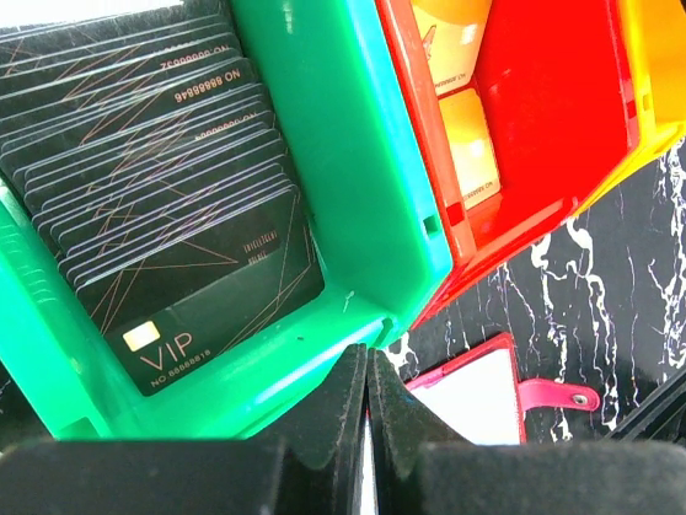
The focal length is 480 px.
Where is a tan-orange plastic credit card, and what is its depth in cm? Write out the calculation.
Pixel: (461, 111)
Opposite edges: (458, 94), (484, 199)
Apparent span = √((484 − 458)² + (199 − 94)²) = 108 px
True span ≈ 5.8 cm
Distance = focal length × true span ÷ apparent span = 480 × 5.8 ÷ 108 = 25.8 cm
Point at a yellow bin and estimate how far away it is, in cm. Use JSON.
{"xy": [680, 82], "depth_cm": 29.0}
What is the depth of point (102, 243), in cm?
16.3
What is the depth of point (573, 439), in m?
0.370
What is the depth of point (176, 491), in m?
0.031
